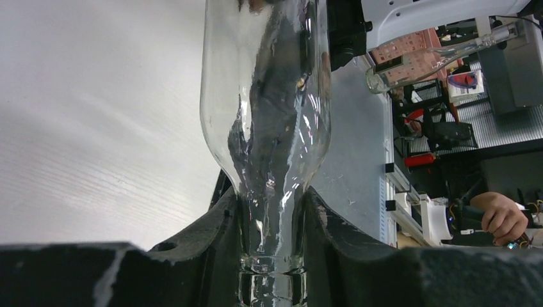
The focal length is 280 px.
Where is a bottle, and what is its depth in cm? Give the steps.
Location: (404, 70)
Edge pixels: (367, 82), (516, 32)
Size in pixels = √((516 - 367)² + (82 - 32)²) = 157 px
Real size ≈ 42.2 cm
Depth = focal length × real size / size in pixels = 280 × 42.2 / 157 = 75.3 cm
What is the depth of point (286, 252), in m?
0.108
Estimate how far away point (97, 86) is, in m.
0.245
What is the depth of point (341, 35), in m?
0.376
